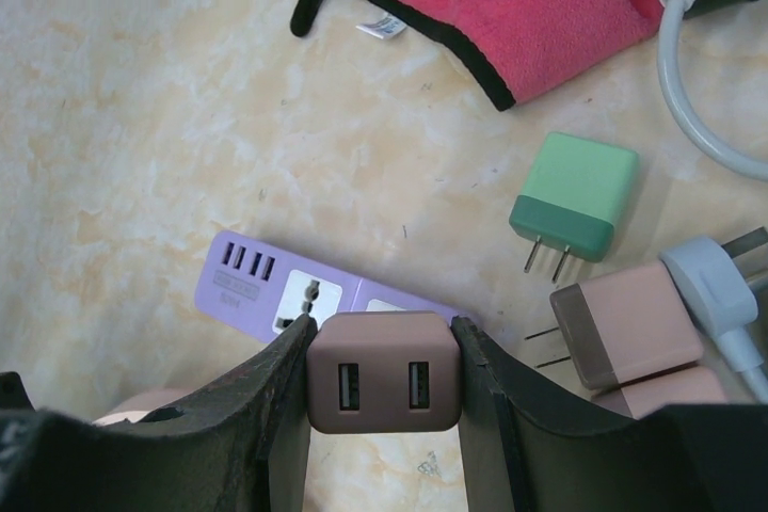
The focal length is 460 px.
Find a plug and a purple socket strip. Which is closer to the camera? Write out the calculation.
Plug: pixel (571, 202), depth ≈ 18.9 cm
Purple socket strip: pixel (262, 285), depth ≈ 24.4 cm
Compare the depths: 18.9 < 24.4
Closer: plug
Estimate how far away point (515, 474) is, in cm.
7.2
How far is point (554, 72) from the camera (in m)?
0.208
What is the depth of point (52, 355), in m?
0.358
